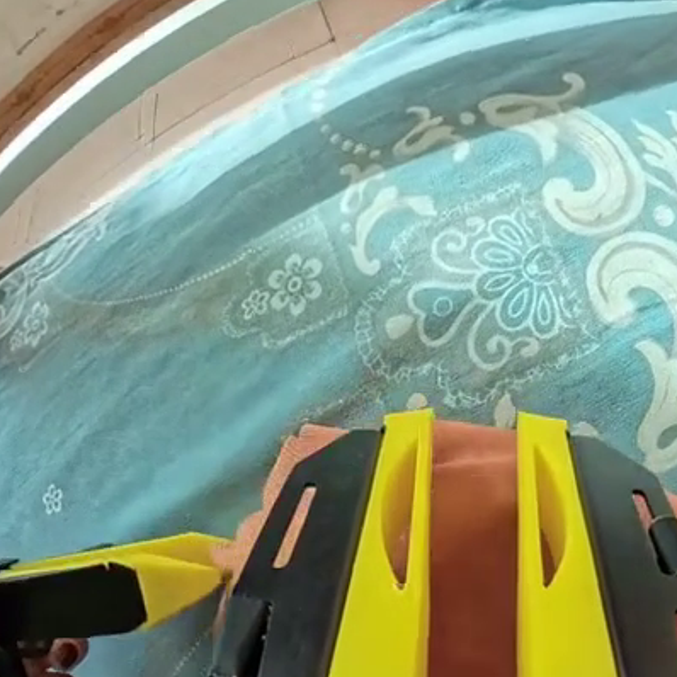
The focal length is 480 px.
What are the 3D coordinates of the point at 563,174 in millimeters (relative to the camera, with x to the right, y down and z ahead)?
(166, -135, 338)

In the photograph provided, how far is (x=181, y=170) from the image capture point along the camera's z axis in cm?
50.2

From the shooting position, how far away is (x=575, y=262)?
0.311 metres

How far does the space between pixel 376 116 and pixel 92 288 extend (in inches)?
12.88

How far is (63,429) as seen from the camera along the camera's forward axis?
43.4 centimetres

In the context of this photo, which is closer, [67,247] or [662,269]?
[662,269]

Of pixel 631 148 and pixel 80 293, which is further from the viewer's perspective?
pixel 80 293

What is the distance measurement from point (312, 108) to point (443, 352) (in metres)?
0.292

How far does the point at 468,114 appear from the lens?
15.29 inches

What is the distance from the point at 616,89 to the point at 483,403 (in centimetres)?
30.4

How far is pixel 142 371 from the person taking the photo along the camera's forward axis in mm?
428

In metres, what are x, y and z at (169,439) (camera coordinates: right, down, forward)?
(-0.144, 0.078, 0.392)

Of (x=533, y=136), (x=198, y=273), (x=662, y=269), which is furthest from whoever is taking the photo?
(x=198, y=273)

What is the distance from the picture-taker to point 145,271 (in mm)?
469

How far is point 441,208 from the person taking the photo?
0.367m

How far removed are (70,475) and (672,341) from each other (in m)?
0.511

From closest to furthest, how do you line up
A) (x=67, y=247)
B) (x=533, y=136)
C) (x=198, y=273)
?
(x=533, y=136), (x=198, y=273), (x=67, y=247)

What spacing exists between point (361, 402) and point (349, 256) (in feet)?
0.393

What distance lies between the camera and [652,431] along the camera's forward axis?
25.3 cm

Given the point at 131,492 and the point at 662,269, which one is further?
the point at 131,492

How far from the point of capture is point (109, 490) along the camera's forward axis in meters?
0.390

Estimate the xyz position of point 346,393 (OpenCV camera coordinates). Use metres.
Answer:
(0.005, 0.039, 0.342)
